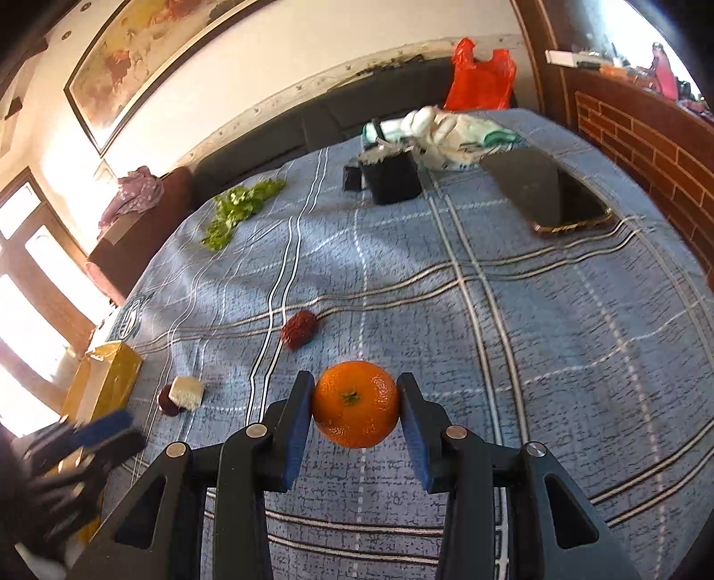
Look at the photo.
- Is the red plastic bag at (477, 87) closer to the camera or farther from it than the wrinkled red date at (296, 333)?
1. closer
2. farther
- 2
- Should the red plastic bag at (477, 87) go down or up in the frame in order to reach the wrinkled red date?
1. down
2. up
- 1
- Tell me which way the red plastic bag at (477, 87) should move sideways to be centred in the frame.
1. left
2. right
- 1
